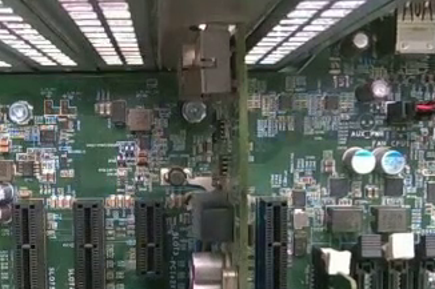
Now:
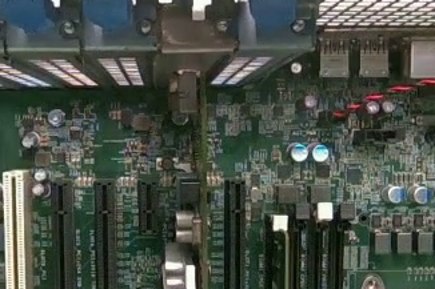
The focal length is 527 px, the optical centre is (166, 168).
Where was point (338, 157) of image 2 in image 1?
[414, 168]
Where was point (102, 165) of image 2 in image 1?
[85, 179]
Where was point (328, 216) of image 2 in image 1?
[408, 253]
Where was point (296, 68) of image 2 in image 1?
[361, 41]
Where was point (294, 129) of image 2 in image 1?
[353, 129]
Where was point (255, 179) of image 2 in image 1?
[299, 197]
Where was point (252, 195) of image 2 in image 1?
[295, 220]
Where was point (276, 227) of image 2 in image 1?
[334, 268]
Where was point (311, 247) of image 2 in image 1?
out of view
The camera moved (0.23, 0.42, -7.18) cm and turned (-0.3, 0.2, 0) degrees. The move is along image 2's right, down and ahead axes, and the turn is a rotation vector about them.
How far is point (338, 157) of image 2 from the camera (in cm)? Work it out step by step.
In image 1: (414, 168)
Lens distortion: small
Corrected for the turn = (414, 168) rotated by (0.3, -0.2, 0) degrees = (412, 165)
Parallax in x = 412 - 338 = 74 px
Pixels from centre = 412 - 166 = 246 px
Depth = (focal length * move right - pixels from centre * move ahead) / parallax = (527 * 0.23 - 246 * (-7.18)) / 74 = (121.21 - (-1766.28)) / 74 = 1887.49 / 74 = 25.5 cm
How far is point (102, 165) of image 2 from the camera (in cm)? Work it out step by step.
In image 1: (85, 179)
Lens distortion: small
Corrected for the turn = (85, 179) rotated by (0.3, -0.2, 0) degrees = (83, 176)
Parallax in x = 83 - 102 = -19 px
Pixels from centre = 83 - 166 = -83 px
Depth = (focal length * move right - pixels from centre * move ahead) / parallax = (527 * 0.23 - (-83) * (-7.18)) / (-19) = (121.21 - 595.94) / (-19) = -474.73 / (-19) = 25.0 cm
